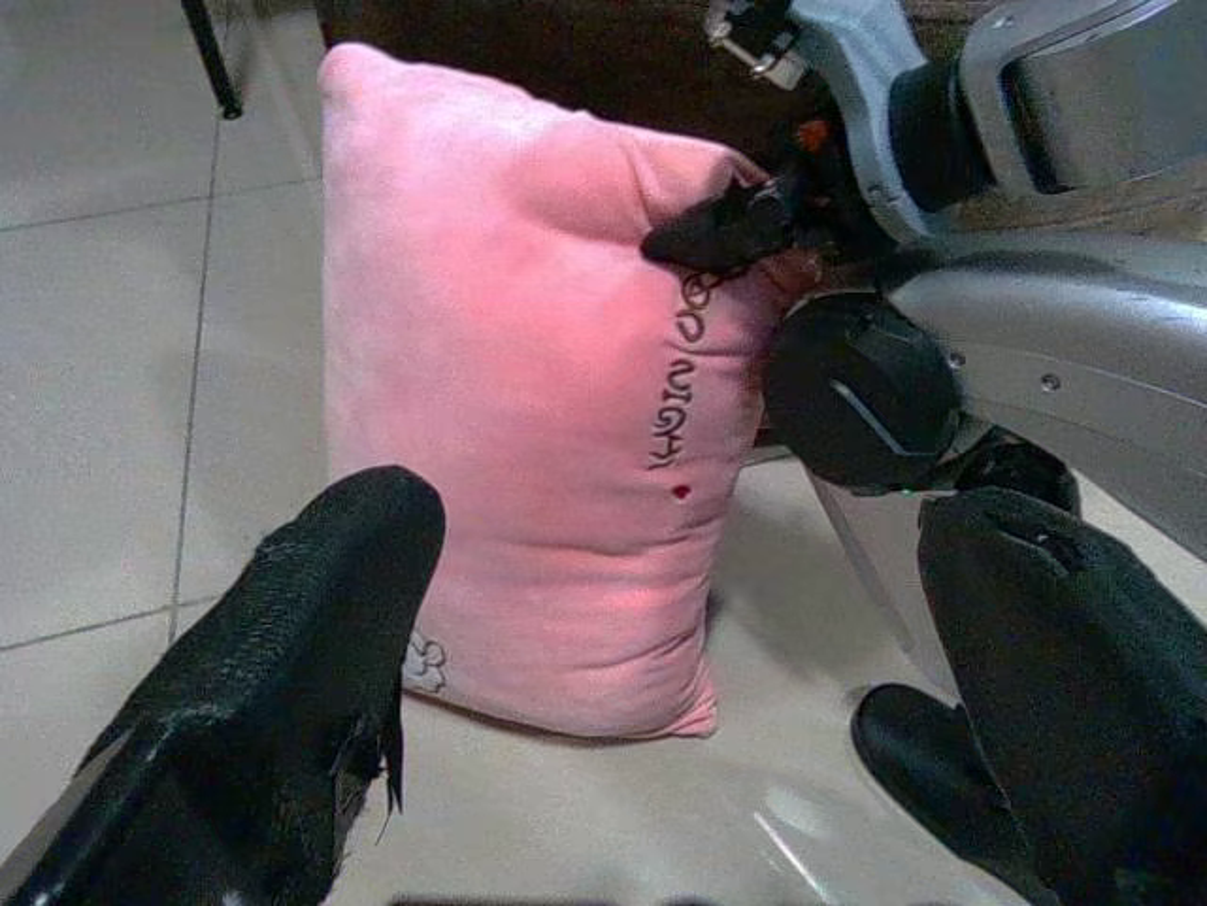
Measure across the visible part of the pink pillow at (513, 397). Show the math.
True size: about 22.5 cm
Opposite edges: (327, 365), (749, 439)
Size in the image = sqrt((749 - 327)^2 + (439 - 365)^2) = 428 px
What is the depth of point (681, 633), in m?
0.453
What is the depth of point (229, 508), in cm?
61.3
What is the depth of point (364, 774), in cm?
7.5
